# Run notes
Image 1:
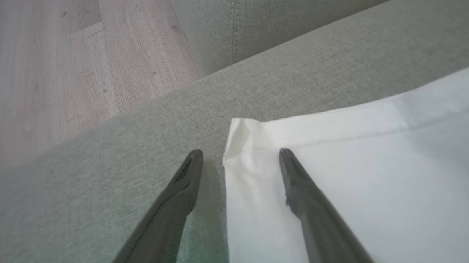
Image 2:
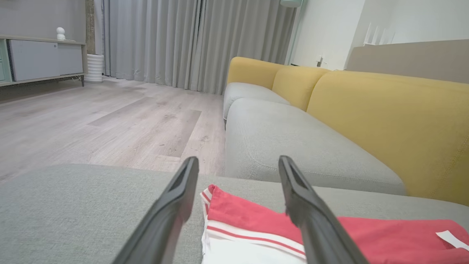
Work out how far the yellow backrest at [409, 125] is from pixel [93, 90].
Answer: ~2856 millimeters
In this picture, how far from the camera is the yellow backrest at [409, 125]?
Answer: ~727 millimeters
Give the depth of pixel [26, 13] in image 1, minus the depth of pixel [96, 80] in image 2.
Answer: -1997 millimeters
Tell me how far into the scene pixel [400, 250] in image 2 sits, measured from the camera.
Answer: ~239 millimeters
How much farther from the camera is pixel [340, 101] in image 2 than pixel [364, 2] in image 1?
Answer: 944 millimeters
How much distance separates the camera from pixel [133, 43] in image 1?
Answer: ~677 millimeters
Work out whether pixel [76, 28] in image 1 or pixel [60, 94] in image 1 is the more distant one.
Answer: pixel [76, 28] in image 1
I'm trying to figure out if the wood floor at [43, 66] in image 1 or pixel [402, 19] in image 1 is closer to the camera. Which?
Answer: pixel [402, 19] in image 1
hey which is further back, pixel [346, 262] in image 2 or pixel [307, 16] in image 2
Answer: pixel [307, 16] in image 2
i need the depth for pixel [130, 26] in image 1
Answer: ~712 millimeters
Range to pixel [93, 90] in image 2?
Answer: ~2390 millimeters
